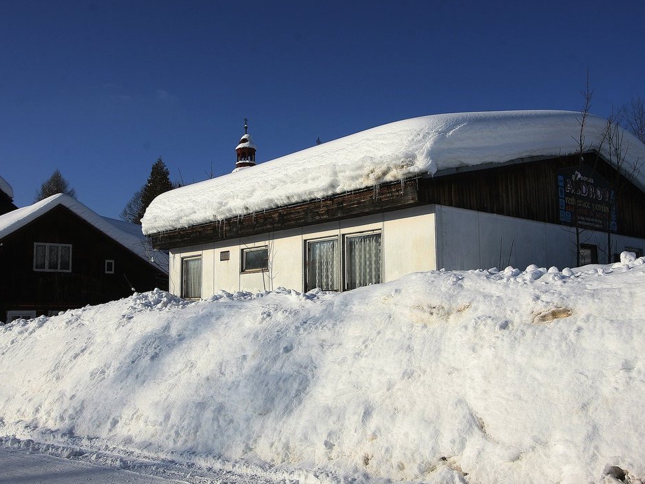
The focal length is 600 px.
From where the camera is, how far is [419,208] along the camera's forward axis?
411 inches

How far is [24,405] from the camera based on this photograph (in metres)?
8.94

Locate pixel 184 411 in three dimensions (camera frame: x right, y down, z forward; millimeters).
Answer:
(-1621, 1986, 7028)

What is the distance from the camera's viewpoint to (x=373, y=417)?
5751mm

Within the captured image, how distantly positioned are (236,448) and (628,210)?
12587 millimetres

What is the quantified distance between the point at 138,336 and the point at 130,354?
0.45 meters

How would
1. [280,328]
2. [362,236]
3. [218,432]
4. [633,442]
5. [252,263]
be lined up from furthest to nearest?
[252,263] → [362,236] → [280,328] → [218,432] → [633,442]

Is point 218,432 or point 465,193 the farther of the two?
point 465,193

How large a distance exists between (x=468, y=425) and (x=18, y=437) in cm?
609

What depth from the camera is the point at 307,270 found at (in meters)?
12.5

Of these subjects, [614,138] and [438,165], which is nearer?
[438,165]

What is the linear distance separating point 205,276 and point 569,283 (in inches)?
413

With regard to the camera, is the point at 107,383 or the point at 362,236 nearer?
the point at 107,383

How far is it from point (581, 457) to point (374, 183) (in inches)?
251

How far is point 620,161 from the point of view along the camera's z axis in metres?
13.7

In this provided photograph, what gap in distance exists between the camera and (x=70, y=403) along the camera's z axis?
8303 millimetres

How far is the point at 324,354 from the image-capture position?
22.8 ft

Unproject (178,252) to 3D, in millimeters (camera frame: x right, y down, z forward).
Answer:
(-3892, 285, 16184)

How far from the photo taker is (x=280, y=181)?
1196 cm

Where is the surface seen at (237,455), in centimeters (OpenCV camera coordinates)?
(-88, 220, 616)

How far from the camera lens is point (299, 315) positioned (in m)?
7.96

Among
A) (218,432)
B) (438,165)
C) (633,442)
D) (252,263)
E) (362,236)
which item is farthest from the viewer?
(252,263)

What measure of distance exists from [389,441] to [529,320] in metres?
1.81
